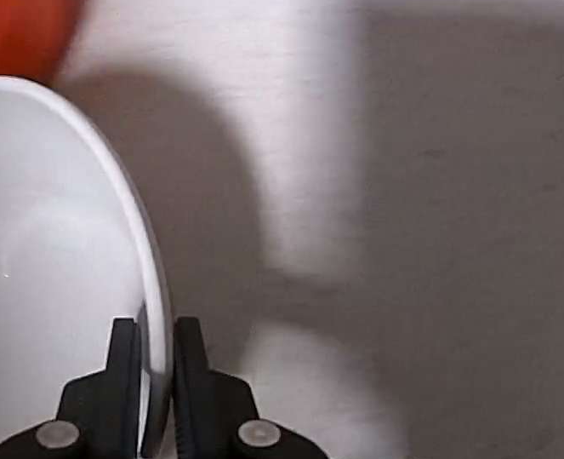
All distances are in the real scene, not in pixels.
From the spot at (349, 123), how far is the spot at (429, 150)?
~1.0 in

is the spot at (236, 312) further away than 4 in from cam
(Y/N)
Y

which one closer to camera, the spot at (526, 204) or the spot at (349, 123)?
the spot at (526, 204)

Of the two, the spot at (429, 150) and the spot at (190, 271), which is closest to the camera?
the spot at (429, 150)

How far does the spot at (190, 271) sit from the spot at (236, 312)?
~0.8 in

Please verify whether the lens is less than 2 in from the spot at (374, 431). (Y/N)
N

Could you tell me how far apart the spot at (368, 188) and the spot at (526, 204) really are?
~1.8 in

